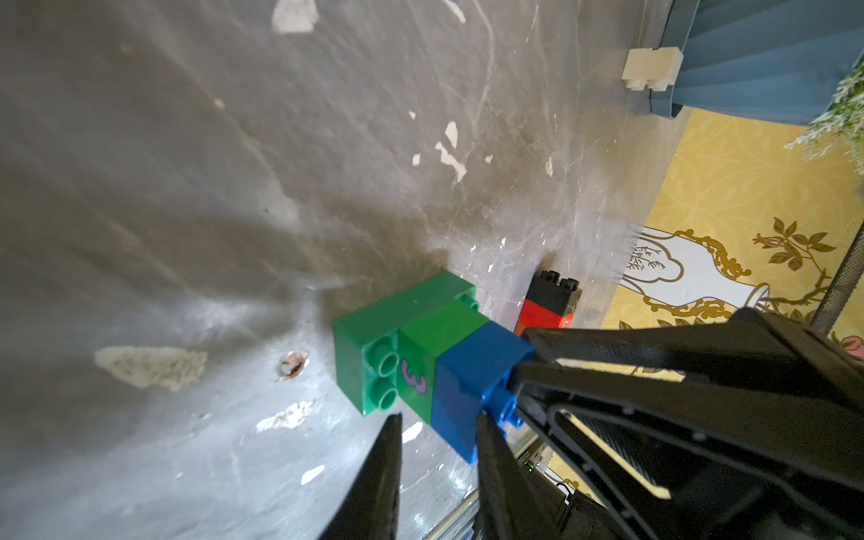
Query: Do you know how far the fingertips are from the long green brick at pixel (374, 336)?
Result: about 3.6cm
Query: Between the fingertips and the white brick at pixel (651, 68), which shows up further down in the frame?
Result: the fingertips
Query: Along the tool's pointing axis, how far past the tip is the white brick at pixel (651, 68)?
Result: about 20.2cm
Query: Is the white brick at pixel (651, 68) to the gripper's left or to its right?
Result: right
